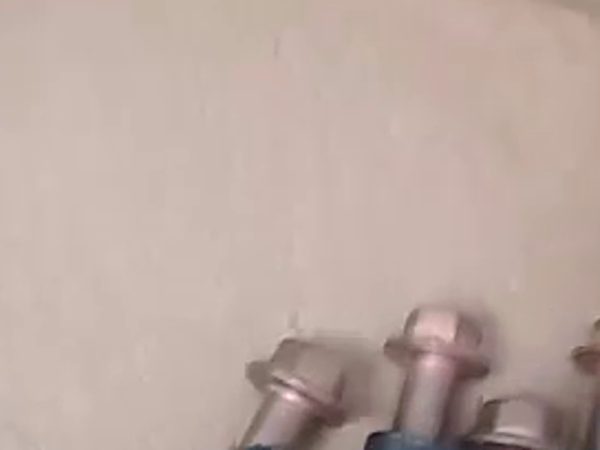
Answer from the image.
the camera and pixel (576, 31) less than 40 cm apart? (Y/N)
Answer: Y.
Now find how far pixel (523, 325) is from pixel (576, 31).
Answer: Around 7.0 cm.
From where this photo was taken, how far away is pixel (523, 325)?
Answer: Around 19.9 cm.
How far into the scene is pixel (212, 142), counting from the camera?
Answer: Around 20.5 cm.
what is distance of pixel (384, 109) to the camera
Answer: Around 21.2 cm.
Depth of pixel (587, 186) from the viewer?
Answer: Around 21.2 cm.
